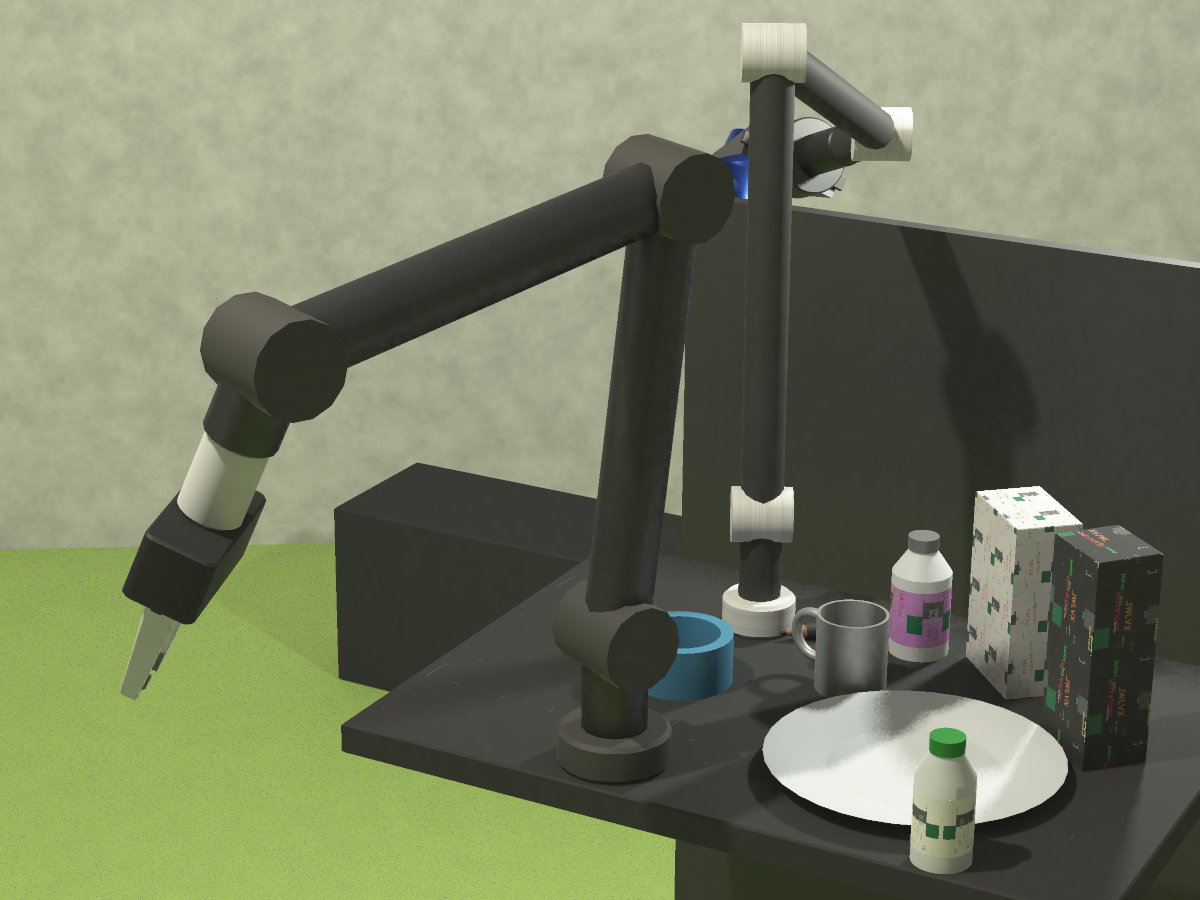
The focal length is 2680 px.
Input: Is distance camera to pixel (x=446, y=435) smaller than 7 m?
a. No
b. Yes
Output: b.
Input: Ranking the bottle seen at (x=920, y=601) and pixel (x=750, y=1) by distance from the camera, which comes out farther?
a. pixel (x=750, y=1)
b. the bottle seen at (x=920, y=601)
Output: a.
Input: Compare pixel (x=77, y=410) with the box seen at (x=1013, y=586): which one is closer to the camera?
a. the box seen at (x=1013, y=586)
b. pixel (x=77, y=410)
Output: a.
Input: need distance the box seen at (x=1013, y=586) to pixel (x=710, y=231)
a. 1.0 m
b. 1.9 m
c. 0.5 m
Output: c.
